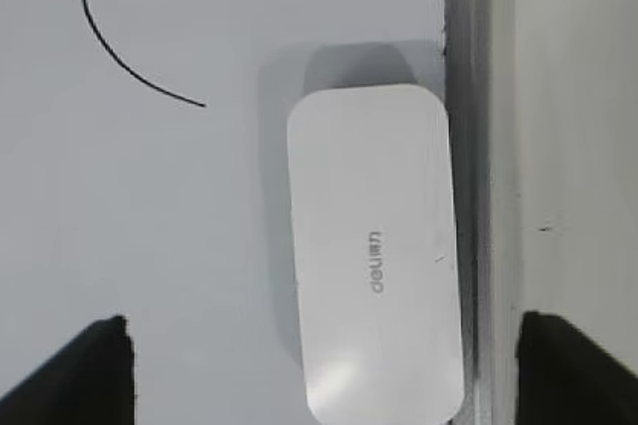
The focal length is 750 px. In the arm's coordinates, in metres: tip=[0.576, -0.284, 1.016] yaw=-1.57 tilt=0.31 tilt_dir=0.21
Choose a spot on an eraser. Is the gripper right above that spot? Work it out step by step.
Eraser: at (374, 256)
Spot straight below the gripper: (341, 226)
Gap right in the picture: about 0.012 m
Gap up in the picture: about -0.011 m
Picture right, in the arm's axes = (cos(yaw), sin(yaw)) = (cos(-1.57), sin(-1.57)) = (0.001, -1.000)
Picture up, in the arm's axes = (-sin(yaw), cos(yaw)) = (1.000, 0.001)
Move = gap right * picture right + gap up * picture up = 0.012 * (0.001, -1.000) + (-0.011) * (1.000, 0.001) = (-0.011, -0.012) m
Goal = tip + move = (0.576, -0.284) + (-0.011, -0.012) = (0.565, -0.296) m
Distance to move = sqrt((-0.011)^2 + (-0.012)^2) = 0.016 m
Lined up (within 0.02 m)? 0.016 < 0.02, so yes
